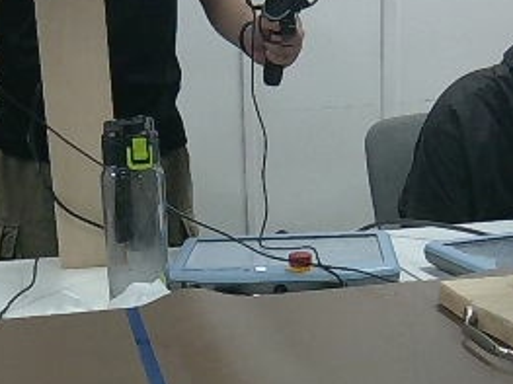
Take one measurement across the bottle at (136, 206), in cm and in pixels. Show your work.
Real size ≈ 6.5 cm
Opposite edges: (104, 208), (164, 205)
Size in the image = √((164 − 104)² + (208 − 205)²) = 60 px
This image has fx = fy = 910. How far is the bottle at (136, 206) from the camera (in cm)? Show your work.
Distance from the camera = focal length × real size / size in the image = 910 × 6.5 / 60 = 98.6 cm
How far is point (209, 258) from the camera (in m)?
1.239
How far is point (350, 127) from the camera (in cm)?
272.1
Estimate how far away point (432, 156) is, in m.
1.858
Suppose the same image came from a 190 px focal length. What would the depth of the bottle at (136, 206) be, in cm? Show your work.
Distance from the camera = focal length × real size / size in the image = 190 × 6.5 / 60 = 20.6 cm
